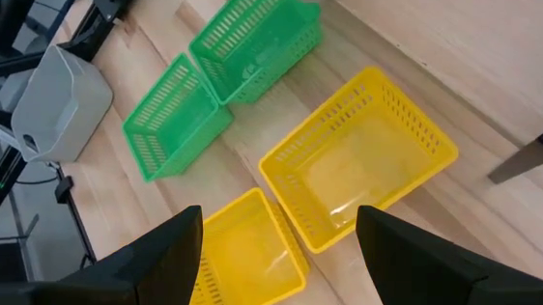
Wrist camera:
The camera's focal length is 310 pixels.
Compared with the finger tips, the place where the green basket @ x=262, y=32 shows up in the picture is higher.
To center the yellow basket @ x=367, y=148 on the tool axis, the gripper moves 11.1cm right and 4.6cm down.
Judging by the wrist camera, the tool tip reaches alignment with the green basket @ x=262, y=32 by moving up.
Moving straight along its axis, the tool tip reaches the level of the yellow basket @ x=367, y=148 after 22.5cm.
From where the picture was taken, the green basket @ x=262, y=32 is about 42.7cm away.
